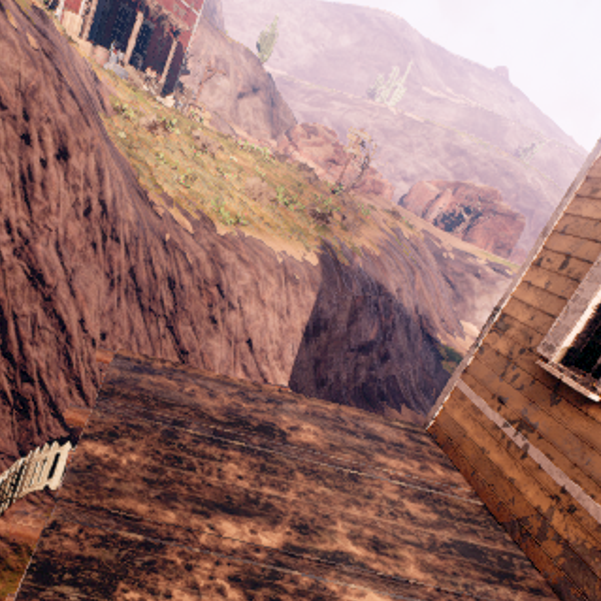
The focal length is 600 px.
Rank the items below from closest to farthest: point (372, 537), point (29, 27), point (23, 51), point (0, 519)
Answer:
point (372, 537), point (0, 519), point (23, 51), point (29, 27)

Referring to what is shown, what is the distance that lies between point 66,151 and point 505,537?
1116 cm

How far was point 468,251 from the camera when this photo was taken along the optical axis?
5433 cm

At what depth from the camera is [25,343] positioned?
37.2 feet

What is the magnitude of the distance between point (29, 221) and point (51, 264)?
96 centimetres

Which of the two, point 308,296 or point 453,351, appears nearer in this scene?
point 308,296

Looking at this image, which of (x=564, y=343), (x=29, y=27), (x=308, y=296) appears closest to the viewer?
(x=564, y=343)

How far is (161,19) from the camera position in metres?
32.8

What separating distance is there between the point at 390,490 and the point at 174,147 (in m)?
17.6

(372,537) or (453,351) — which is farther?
(453,351)

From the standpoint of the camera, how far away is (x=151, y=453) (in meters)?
5.35

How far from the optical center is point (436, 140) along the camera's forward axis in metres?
85.5

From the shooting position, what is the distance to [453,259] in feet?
172

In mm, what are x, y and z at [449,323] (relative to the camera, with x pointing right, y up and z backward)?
(7943, -1577, -36031)

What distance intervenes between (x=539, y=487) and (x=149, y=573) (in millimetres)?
4198

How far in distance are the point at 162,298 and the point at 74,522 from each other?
442 inches

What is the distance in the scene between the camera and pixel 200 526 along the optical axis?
4.50 metres

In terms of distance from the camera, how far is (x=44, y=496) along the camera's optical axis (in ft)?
31.9

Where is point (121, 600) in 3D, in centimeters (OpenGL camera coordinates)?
(-111, -188, -341)

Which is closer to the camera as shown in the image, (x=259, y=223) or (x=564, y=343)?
(x=564, y=343)

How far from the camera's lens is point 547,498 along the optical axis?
614cm

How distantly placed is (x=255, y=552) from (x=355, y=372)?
1898 centimetres

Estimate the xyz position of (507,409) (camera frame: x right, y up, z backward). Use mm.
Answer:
(2299, -1307, -7338)
